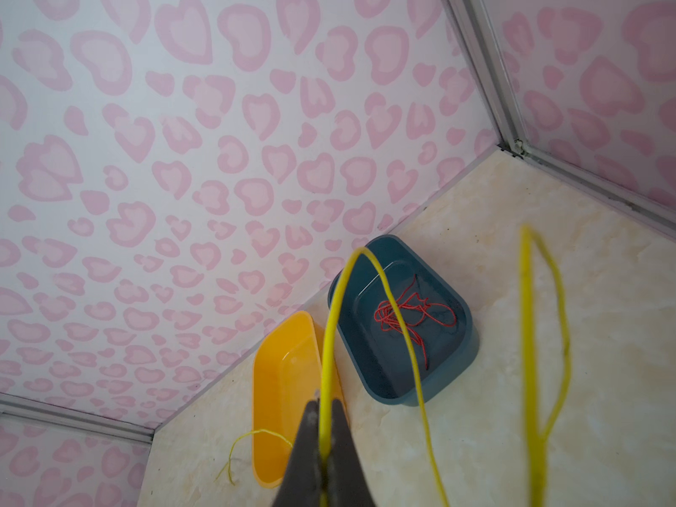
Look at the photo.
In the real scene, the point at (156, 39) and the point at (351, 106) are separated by 0.287 m, point to point.
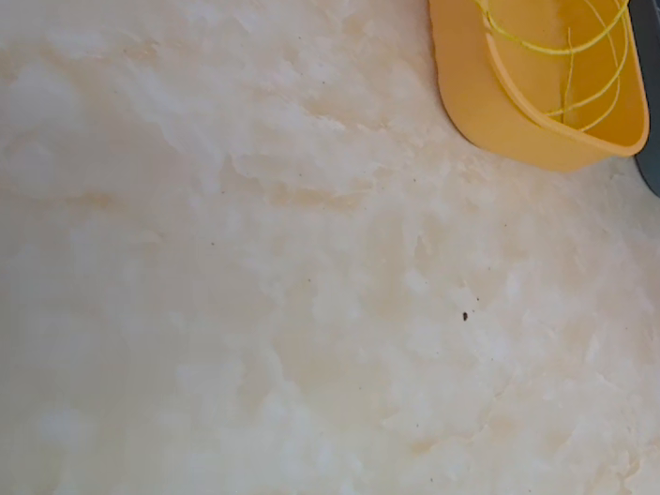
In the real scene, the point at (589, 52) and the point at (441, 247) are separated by 0.225 m, point to point.
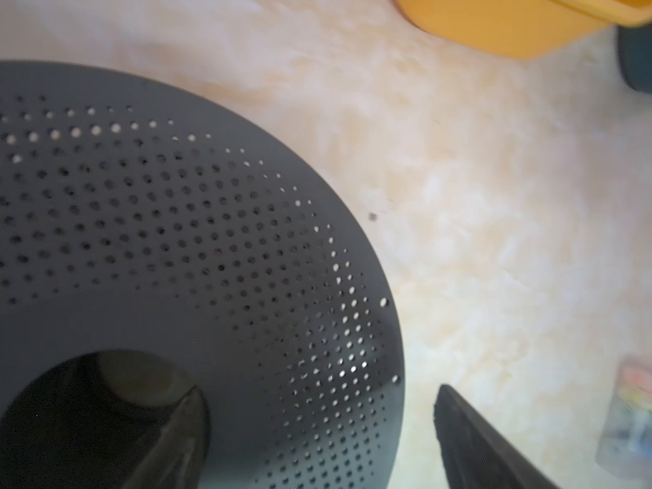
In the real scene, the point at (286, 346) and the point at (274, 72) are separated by 0.134 m, point to point.
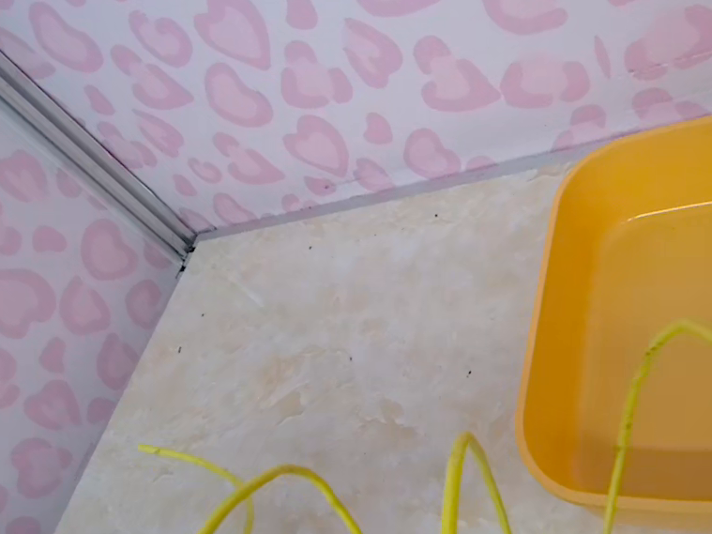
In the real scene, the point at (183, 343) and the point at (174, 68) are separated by 0.267 m, point to point.
